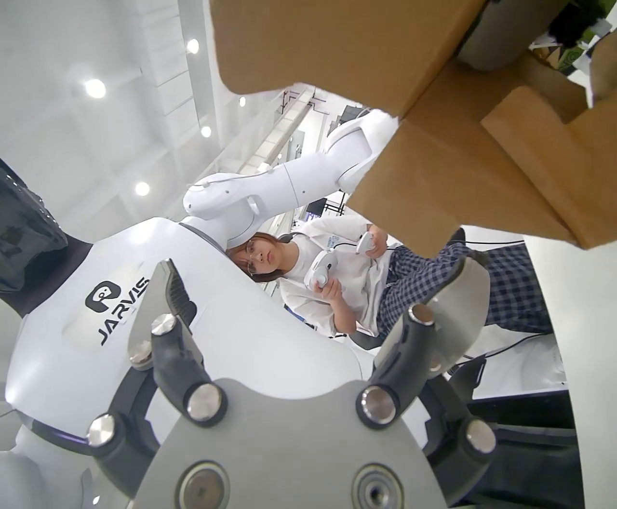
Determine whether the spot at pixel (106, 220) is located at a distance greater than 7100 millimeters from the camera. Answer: No.
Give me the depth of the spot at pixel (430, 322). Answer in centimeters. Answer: Depth: 7.4 centimeters.
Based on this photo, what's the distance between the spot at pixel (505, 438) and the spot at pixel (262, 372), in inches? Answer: 25.7 inches
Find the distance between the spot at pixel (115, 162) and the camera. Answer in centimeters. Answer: The camera is 340.4 centimeters from the spot at pixel (115, 162).
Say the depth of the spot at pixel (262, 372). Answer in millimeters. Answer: Approximately 274 millimeters.
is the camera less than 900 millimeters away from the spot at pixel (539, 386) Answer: Yes.
